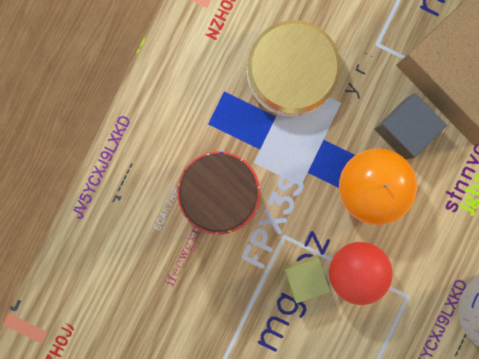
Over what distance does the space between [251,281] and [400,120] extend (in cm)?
20.2

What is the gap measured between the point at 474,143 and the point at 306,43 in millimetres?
185

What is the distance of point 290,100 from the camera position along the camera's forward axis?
0.650 m

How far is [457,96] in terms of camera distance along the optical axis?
63.4 centimetres

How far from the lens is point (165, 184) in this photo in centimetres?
68.3

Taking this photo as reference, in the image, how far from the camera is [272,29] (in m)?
0.652

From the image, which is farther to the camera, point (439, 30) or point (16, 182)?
point (16, 182)

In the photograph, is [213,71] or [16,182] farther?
[16,182]

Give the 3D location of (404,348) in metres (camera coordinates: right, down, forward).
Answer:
(0.155, 0.159, 0.679)

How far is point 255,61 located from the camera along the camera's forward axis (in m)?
0.651

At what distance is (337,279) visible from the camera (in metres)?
0.636

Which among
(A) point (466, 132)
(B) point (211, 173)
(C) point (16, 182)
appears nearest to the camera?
(B) point (211, 173)

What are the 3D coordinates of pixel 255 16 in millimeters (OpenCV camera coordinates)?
(15, -156, 687)

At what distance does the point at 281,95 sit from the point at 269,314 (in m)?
0.205

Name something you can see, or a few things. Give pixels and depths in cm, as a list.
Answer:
- can (293, 68): 65.1 cm
- ball (361, 273): 62.5 cm

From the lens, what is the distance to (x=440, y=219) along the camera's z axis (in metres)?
0.683

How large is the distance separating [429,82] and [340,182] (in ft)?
0.394

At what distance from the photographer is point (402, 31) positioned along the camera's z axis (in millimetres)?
688
